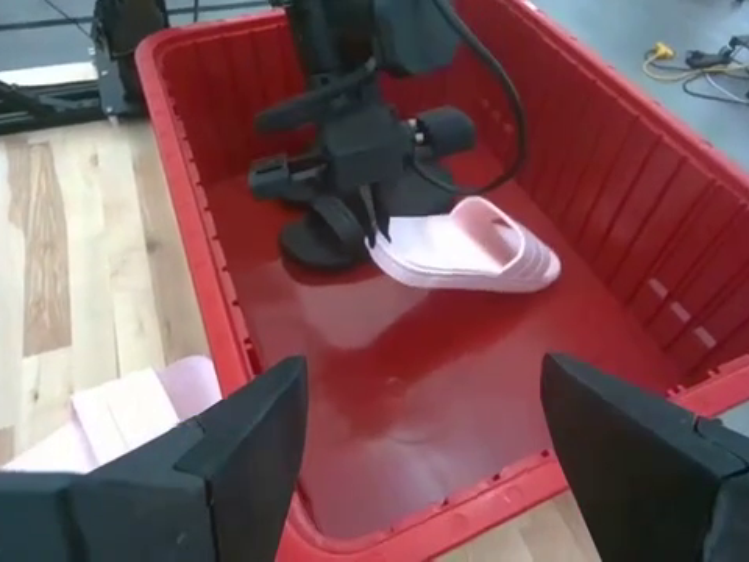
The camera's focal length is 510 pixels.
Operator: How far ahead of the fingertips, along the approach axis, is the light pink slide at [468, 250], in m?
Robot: 0.410
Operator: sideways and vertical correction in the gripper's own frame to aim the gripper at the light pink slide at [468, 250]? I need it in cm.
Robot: right 8.2 / down 9.7
